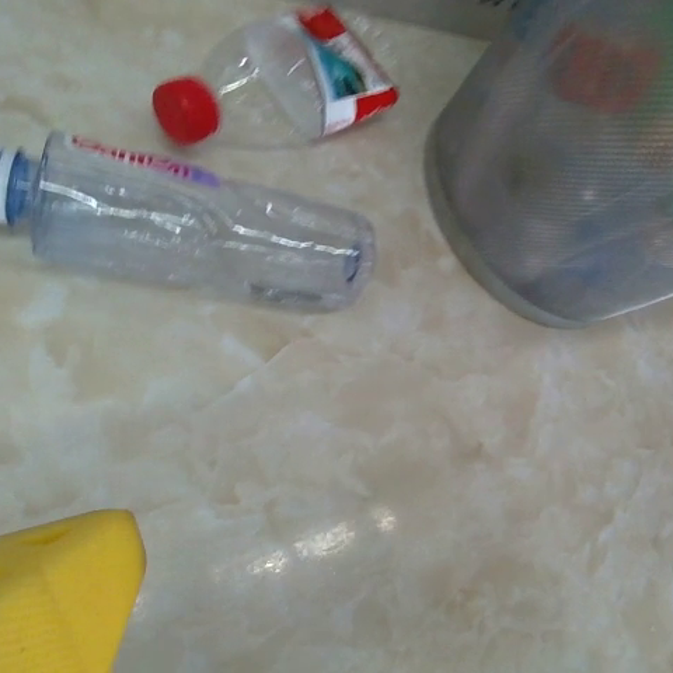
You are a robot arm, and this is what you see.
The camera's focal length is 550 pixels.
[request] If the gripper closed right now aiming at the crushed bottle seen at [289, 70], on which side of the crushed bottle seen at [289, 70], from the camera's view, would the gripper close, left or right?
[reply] right
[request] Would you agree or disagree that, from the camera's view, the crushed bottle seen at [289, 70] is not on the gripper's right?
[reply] agree
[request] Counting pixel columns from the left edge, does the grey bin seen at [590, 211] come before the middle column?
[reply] no
